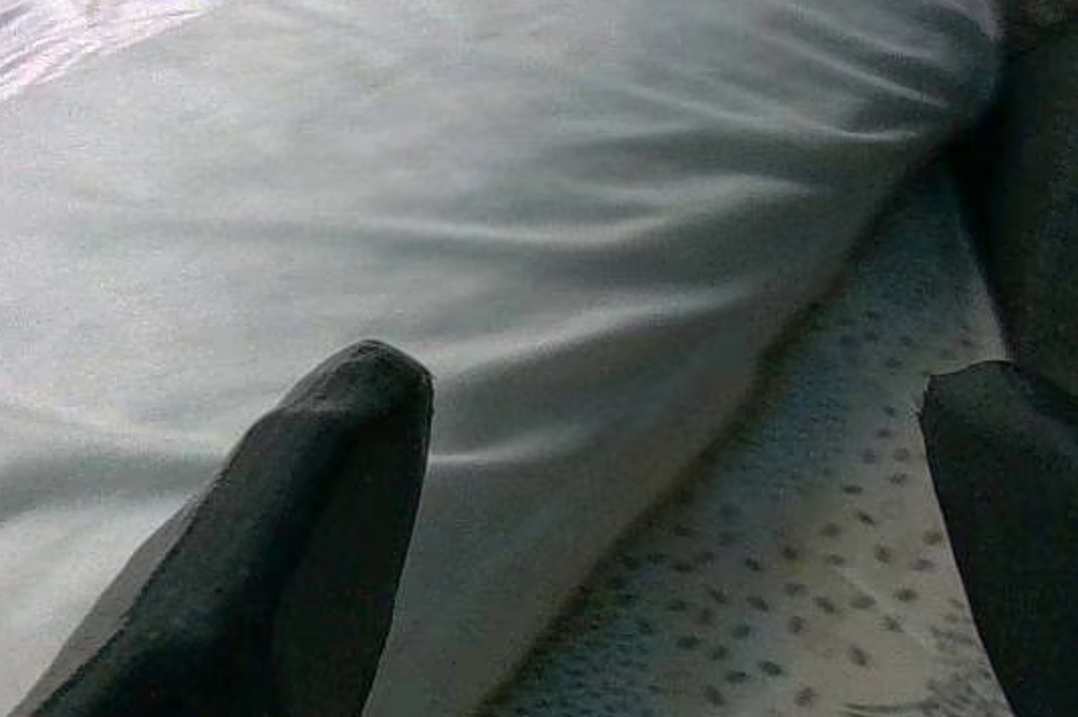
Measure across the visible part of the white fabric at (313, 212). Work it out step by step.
Real size ≈ 25.1 cm
Edge pixels: (129, 51), (647, 505)
Size in the image = sqrt((647 - 129)^2 + (505 - 51)^2) = 689 px
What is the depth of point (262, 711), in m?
0.060
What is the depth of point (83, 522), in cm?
17.6
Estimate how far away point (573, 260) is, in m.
0.247
